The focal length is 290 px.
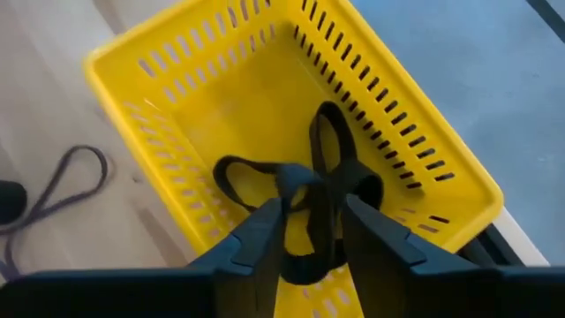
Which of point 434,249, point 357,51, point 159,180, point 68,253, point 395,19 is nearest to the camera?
point 434,249

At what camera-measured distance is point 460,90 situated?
0.782 m

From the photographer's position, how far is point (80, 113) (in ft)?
0.566

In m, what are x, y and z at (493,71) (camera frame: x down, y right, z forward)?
(-0.246, 0.575, 0.797)

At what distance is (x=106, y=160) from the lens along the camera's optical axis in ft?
0.554

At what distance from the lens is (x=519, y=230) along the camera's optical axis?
0.159 m

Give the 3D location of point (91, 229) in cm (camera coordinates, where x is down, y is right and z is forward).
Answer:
(4.0, -11.2, 16.2)

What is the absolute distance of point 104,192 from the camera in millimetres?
166

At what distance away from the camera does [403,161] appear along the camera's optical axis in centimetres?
15.5

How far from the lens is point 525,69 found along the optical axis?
2.641 feet

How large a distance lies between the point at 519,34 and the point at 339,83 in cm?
97.4

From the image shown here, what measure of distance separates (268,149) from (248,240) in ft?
0.346

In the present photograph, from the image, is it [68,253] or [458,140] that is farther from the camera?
[68,253]

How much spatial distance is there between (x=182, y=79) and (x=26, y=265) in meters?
0.134

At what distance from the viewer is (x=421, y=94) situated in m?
0.122

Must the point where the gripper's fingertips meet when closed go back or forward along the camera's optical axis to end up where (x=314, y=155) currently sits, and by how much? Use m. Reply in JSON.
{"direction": "forward", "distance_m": 0.049}

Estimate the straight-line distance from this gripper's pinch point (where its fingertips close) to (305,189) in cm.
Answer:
3.1

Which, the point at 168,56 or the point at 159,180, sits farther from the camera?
the point at 168,56

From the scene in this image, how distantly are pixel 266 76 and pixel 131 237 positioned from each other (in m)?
0.123

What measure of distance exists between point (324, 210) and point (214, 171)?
0.207 feet

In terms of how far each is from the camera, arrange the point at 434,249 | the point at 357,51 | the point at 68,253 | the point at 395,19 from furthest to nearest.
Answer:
the point at 395,19 > the point at 68,253 > the point at 357,51 > the point at 434,249

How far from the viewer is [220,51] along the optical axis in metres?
0.158

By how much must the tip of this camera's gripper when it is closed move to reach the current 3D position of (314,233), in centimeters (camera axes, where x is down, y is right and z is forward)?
(1.8, 0.2, 3.0)

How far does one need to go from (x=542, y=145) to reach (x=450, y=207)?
878 mm

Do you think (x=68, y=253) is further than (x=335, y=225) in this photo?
Yes

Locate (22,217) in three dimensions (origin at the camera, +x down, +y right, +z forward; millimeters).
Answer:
(33, -150, 160)

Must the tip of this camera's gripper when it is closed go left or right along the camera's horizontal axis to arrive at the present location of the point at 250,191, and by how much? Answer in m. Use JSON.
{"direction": "left", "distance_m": 0.032}
